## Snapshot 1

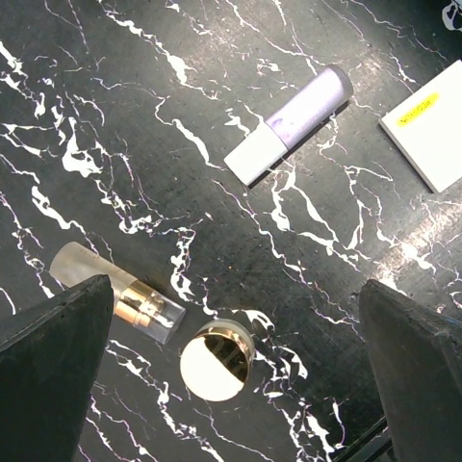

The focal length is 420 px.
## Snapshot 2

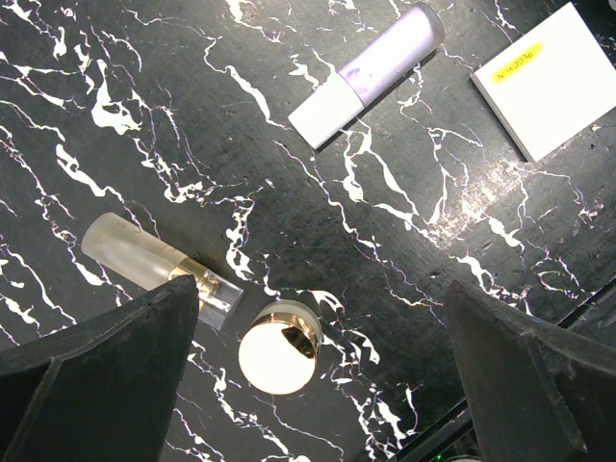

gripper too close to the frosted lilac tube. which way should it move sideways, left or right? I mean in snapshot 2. left
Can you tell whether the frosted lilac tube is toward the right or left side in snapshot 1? right
